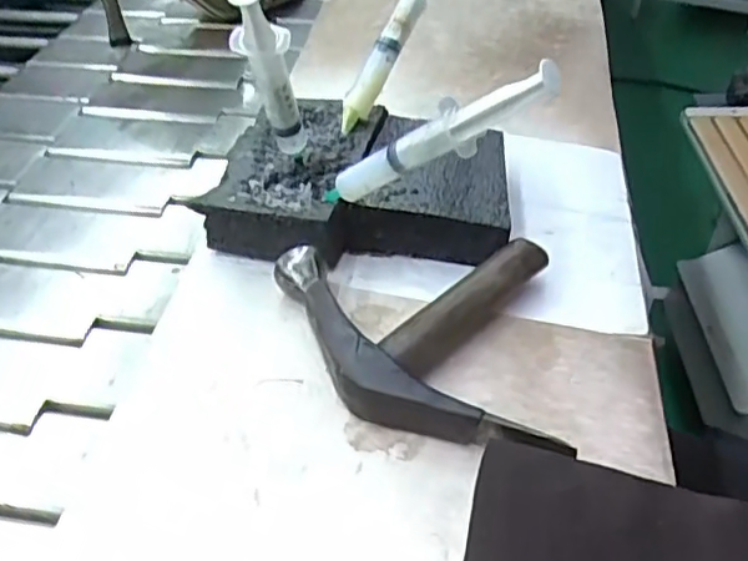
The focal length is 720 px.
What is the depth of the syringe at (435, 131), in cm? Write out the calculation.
Endpoints: (337, 176), (559, 85)
Real size ≈ 11.2 cm
Size in the image = √((559 - 337)² + (176 - 85)²) = 240 px
Depth = focal length · real size / size in the image = 720 · 11.2 / 240 = 33.6 cm
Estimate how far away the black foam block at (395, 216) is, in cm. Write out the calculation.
Endpoints: (186, 202), (508, 202)
Real size ≈ 19.2 cm
Size in the image = 508 - 186 = 322 px
Depth = focal length · real size / size in the image = 720 · 19.2 / 322 = 42.9 cm
